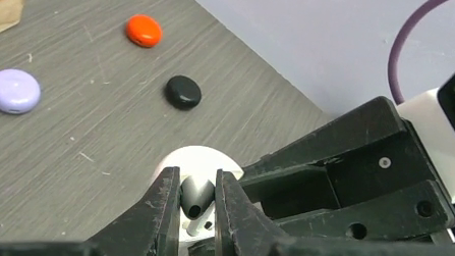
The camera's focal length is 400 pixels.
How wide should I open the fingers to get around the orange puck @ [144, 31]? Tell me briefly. Best guess: 4.9 centimeters.
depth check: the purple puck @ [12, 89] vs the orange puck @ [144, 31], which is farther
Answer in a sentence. The orange puck is further away.
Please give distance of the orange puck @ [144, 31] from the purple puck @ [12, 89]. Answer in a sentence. That's roughly 20.8 centimeters.
